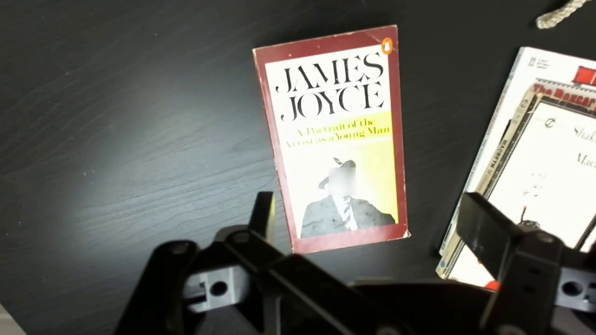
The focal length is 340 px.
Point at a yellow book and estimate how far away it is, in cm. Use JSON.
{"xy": [335, 125], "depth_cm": 26.2}
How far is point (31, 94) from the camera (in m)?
0.268
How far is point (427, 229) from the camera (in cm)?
32.5
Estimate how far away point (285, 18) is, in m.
0.254
